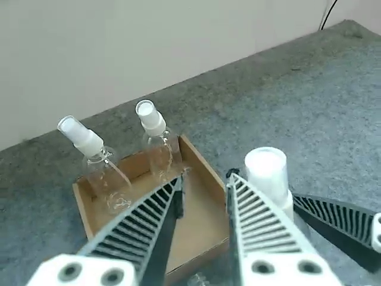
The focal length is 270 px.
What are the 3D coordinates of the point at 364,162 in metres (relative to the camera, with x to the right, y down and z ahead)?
(0.233, 0.027, 0.361)

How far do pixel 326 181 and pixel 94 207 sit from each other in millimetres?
298

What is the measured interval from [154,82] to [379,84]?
40.4 cm

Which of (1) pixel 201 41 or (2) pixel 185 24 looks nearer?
(2) pixel 185 24

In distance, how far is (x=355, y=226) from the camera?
14.3 cm

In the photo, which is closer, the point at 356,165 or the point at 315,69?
the point at 356,165

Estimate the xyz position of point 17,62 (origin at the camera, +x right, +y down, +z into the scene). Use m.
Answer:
(-0.239, -0.111, 0.373)

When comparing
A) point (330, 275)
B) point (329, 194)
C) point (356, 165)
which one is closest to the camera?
point (330, 275)

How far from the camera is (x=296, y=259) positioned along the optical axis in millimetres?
76

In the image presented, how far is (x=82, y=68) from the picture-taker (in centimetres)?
42.2

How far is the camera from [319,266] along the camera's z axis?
0.07 m

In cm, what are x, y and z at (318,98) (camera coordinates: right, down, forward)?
(22.0, -7.5, 46.2)

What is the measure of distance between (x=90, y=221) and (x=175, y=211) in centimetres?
20.7

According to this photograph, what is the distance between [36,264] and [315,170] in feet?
1.18

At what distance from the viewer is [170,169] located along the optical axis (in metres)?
0.34

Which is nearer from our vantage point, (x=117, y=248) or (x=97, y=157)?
(x=117, y=248)

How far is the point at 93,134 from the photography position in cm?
26.1

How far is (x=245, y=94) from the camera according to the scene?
1.590ft

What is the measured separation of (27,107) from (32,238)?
0.20m

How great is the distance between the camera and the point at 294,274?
71 millimetres

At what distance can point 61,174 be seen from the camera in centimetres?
39.1

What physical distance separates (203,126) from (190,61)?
5.93 inches

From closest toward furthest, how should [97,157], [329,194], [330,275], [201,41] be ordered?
[330,275], [97,157], [329,194], [201,41]
